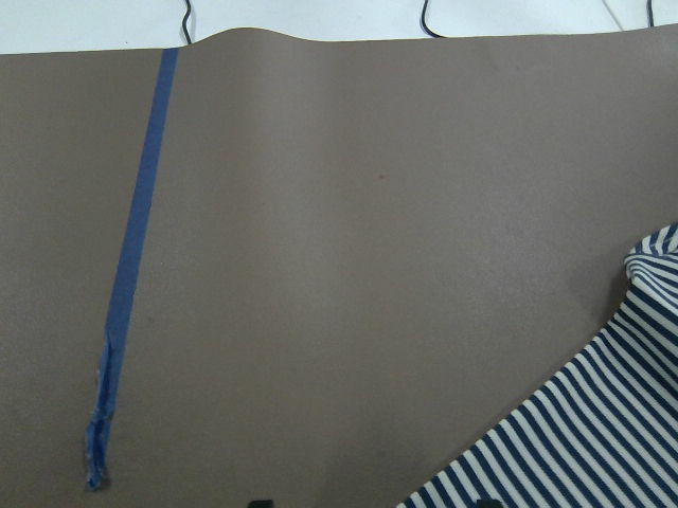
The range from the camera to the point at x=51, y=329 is 8.2 inches.
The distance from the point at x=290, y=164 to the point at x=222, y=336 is 4.0 inches.
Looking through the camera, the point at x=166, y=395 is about 7.6 inches away.
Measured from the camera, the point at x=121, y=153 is 10.4 inches away.
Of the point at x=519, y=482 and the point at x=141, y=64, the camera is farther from the point at x=141, y=64.
